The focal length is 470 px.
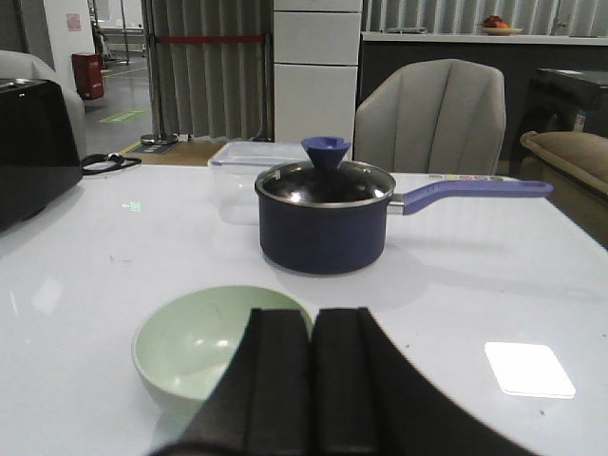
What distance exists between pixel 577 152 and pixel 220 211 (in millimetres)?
1196

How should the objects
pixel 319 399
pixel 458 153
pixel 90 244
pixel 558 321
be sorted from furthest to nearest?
1. pixel 458 153
2. pixel 90 244
3. pixel 558 321
4. pixel 319 399

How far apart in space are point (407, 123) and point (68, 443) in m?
1.444

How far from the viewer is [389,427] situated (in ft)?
0.242

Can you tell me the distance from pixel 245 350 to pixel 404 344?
36.9 cm

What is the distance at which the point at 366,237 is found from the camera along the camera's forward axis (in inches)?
21.28

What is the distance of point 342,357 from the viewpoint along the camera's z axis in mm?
95

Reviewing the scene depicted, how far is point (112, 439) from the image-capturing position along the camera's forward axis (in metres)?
0.332

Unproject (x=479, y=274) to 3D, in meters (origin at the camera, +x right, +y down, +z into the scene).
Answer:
(0.213, 0.068, 0.561)

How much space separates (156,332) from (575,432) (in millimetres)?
327

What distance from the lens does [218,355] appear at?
0.421 m

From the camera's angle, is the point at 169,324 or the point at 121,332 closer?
the point at 169,324

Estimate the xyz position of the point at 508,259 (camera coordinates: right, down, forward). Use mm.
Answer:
(263, 54, 596)

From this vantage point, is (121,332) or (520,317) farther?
(520,317)

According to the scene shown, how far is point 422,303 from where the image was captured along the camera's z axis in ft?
1.639

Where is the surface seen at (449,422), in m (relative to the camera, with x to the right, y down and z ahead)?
(0.023, 0.032, 0.074)

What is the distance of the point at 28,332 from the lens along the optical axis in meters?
0.440

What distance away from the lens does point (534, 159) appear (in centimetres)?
163.3

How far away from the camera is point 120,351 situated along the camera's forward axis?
421 millimetres

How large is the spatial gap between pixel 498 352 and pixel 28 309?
45.5cm

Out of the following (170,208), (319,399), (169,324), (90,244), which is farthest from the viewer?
(170,208)

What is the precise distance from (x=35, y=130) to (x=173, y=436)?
20.34 inches
